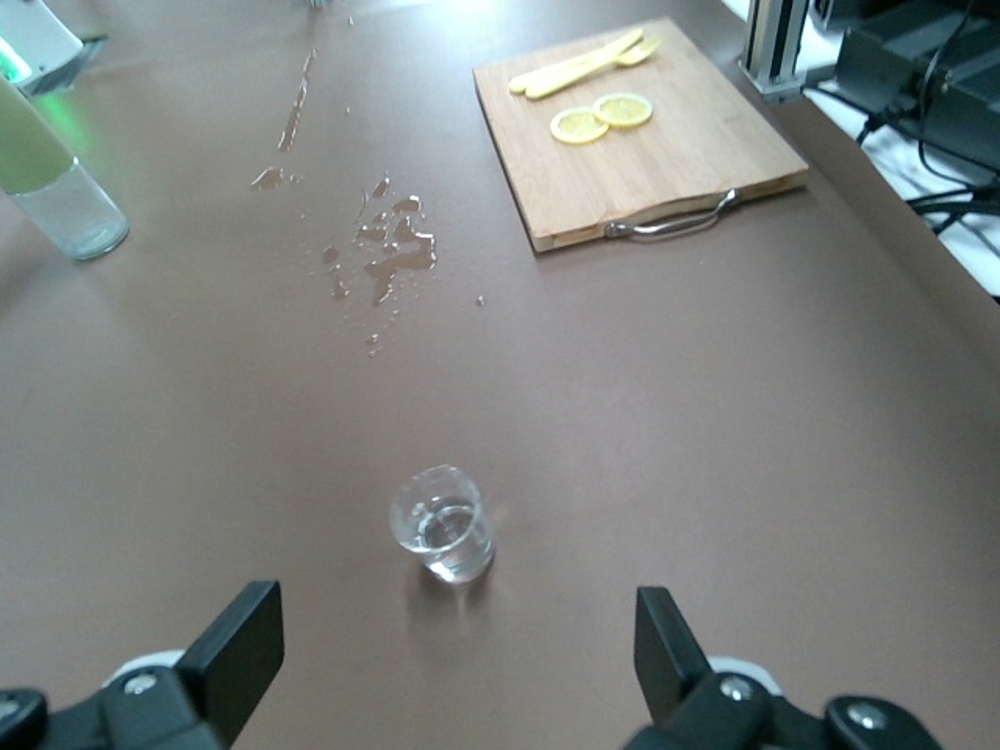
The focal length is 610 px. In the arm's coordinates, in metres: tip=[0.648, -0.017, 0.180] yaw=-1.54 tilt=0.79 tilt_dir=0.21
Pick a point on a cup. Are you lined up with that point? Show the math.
Cup: pixel (439, 522)
Spot straight below the gripper: (546, 709)
Gap right in the picture ≈ -0.059 m
Gap up in the picture ≈ 0.104 m
Picture right, in the arm's axes = (cos(yaw), sin(yaw)) = (cos(-1.54), sin(-1.54)) = (0.031, -1.000)
Picture up, in the arm's axes = (-sin(yaw), cos(yaw)) = (1.000, 0.031)
Move = gap right · picture right + gap up · picture up = -0.059 · (0.031, -1.000) + 0.104 · (1.000, 0.031) = (0.102, 0.062) m
Goal = tip + move = (0.648, -0.017) + (0.102, 0.062) = (0.750, 0.045) m
Length of the move = √(0.102² + 0.062²) = 0.119 m
Lined up (within 0.02 m)? 0.119 ≥ 0.02, so no
